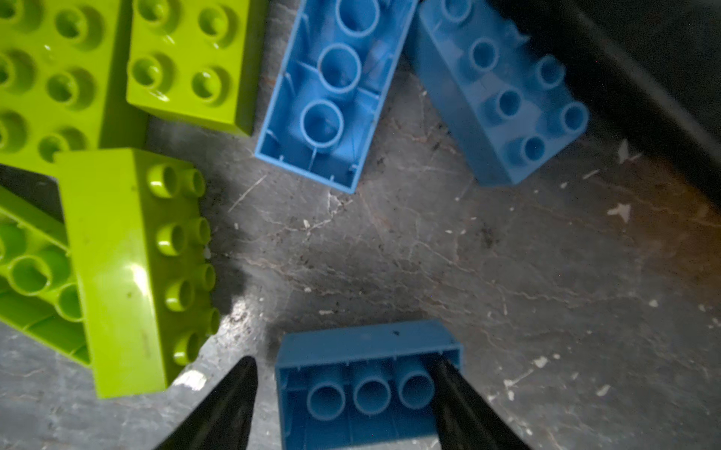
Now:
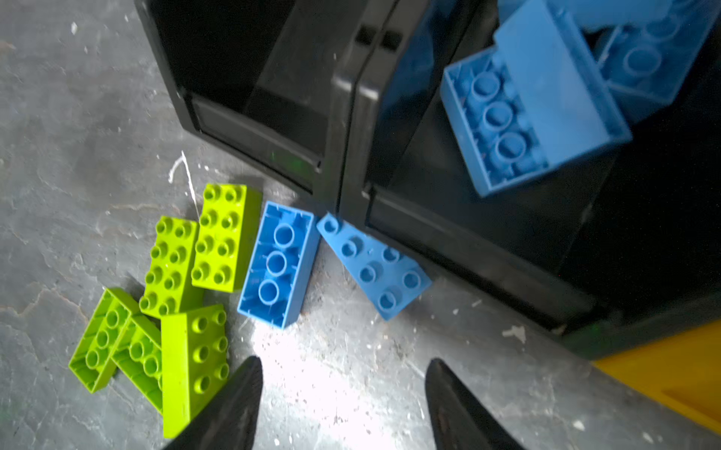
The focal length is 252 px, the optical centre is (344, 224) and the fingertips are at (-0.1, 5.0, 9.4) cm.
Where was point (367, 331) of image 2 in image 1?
[449, 211]
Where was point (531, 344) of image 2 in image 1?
[633, 224]
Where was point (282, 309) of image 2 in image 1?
[347, 160]
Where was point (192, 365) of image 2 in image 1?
[156, 258]
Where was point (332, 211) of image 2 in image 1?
out of view
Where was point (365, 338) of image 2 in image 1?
[446, 221]
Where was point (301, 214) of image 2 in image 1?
out of view
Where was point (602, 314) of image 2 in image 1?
out of view
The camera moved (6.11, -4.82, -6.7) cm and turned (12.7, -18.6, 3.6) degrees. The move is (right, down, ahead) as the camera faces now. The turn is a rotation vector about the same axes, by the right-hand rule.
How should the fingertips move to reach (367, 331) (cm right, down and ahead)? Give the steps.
Same point in image 1: (449, 211)
Lens distortion: small
With the camera's turn undone = (449, 211) rotated by (-12.7, 18.6, -3.6) degrees = (568, 260)
Shift in x = 568 − 367 = 201 px
Pixels from centre = 568 − 344 = 224 px
Depth = (focal length × move right − pixels from centre × move ahead) ÷ shift = (252 × 6.11 − 224 × (-6.7)) ÷ 201 = (1539.72 − (-1500.8)) ÷ 201 = 3040.52 ÷ 201 = 15.1 cm
Right of the camera ≈ 1.4 cm
Down from the camera ≈ 6.0 cm
From the fingertips = (right, down, depth) − fingertips = (1.4, 6.0, 15.1) − (-0.1, 5.0, 9.4) = (1.5, 1.0, 5.7) cm
Between the fingers? no
